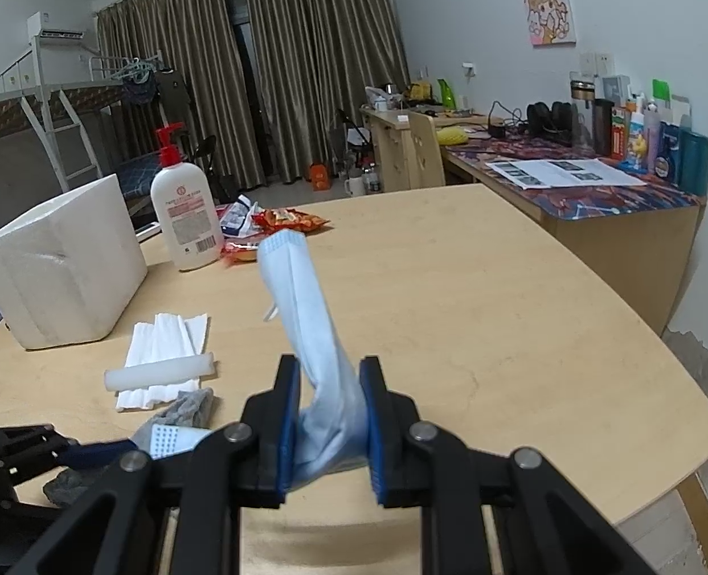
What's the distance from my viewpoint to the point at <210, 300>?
Approx. 36.8 centimeters.
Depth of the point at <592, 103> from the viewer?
Approx. 70.2 centimeters.
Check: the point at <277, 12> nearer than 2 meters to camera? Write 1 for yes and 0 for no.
0
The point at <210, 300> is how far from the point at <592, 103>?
Approx. 103.3 centimeters.
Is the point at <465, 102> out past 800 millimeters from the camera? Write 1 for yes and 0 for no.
1
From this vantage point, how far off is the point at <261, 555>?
Approx. 14.1 centimeters.
